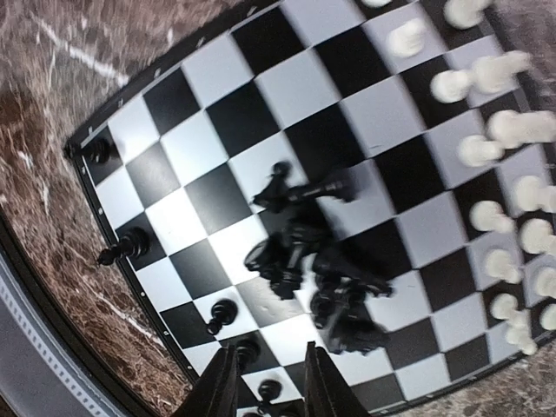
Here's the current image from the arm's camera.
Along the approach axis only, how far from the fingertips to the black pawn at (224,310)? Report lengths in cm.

6.2 cm

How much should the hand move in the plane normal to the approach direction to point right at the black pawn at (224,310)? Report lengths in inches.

left 1.1 in, then down 1.5 in

